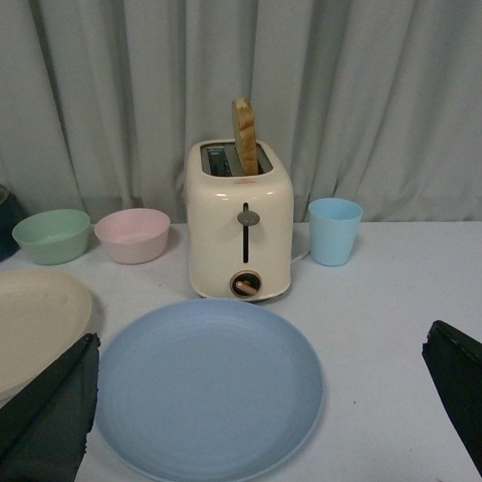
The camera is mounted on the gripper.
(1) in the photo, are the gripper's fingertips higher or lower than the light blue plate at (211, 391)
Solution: higher
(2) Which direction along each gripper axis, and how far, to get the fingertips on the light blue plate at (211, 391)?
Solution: left 1 centimeter / down 26 centimeters / forward 20 centimeters
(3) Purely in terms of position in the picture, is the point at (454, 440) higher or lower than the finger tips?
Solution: lower
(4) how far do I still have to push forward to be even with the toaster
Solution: about 34 centimeters
